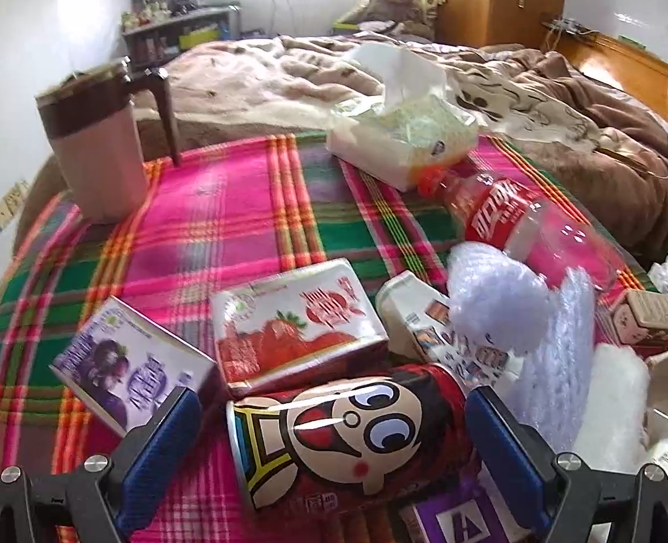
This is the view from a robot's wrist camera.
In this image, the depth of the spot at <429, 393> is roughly 10.8 centimetres.
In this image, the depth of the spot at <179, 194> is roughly 28.1 centimetres.
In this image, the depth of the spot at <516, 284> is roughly 10.6 centimetres.
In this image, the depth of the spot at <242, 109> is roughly 55.4 centimetres.
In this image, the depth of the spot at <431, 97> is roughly 29.8 centimetres.
